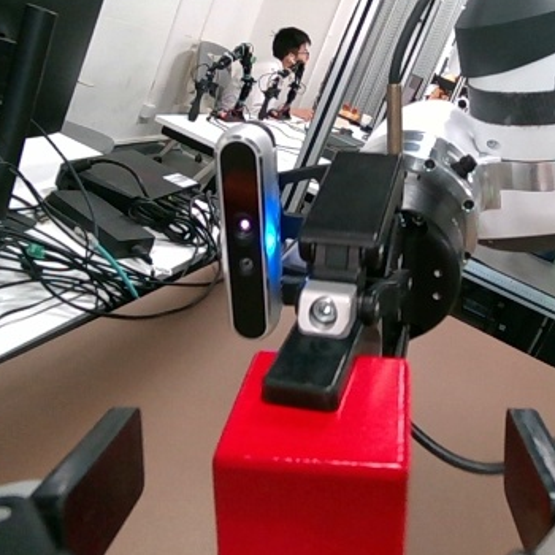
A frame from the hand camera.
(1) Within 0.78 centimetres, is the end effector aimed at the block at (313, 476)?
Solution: no
